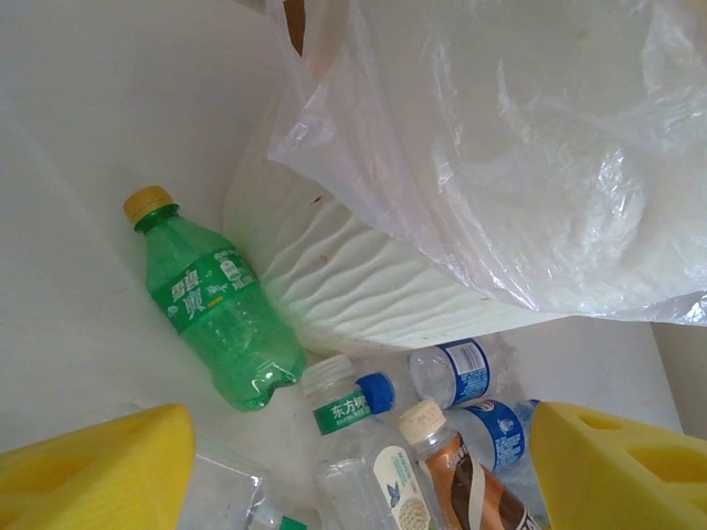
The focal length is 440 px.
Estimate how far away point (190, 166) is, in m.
0.352
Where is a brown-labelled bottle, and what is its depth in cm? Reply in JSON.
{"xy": [473, 495], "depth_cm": 27.6}
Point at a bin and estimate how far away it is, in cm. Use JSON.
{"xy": [354, 289], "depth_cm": 23.7}
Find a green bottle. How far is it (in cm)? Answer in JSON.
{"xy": [215, 321], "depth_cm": 26.5}
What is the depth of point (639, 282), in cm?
14.3
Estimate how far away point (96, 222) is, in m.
0.299
